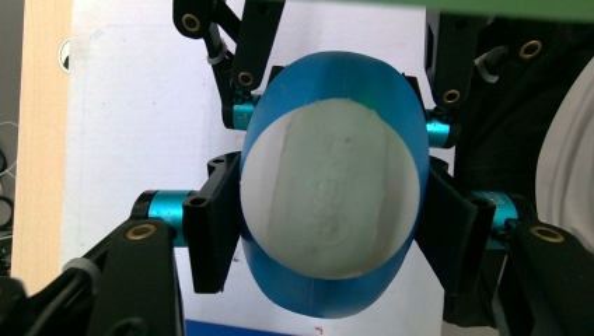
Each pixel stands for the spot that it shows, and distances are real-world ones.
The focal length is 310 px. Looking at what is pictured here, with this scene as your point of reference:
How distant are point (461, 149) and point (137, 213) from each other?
39.4 cm

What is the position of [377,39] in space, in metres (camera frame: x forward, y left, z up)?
(0.367, -0.097, 0.156)

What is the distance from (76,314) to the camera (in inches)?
2.42

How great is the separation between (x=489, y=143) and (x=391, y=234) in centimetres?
37.0

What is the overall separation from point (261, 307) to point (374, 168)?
368 millimetres

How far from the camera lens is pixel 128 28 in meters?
0.398

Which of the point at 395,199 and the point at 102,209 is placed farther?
the point at 102,209

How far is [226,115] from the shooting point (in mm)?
120

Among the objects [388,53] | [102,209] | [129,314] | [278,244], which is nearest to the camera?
[129,314]

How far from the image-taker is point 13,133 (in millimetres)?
1102

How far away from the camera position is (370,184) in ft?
0.221

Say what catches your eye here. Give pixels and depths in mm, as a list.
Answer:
- cap (329, 203): 67 mm

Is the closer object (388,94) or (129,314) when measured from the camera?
(129,314)

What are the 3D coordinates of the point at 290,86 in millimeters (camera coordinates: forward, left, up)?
(79, 2, 21)

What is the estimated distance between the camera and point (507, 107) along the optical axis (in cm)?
36.3

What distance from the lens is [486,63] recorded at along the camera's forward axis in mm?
100

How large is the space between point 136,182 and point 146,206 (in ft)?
1.194

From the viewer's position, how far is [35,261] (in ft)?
1.407
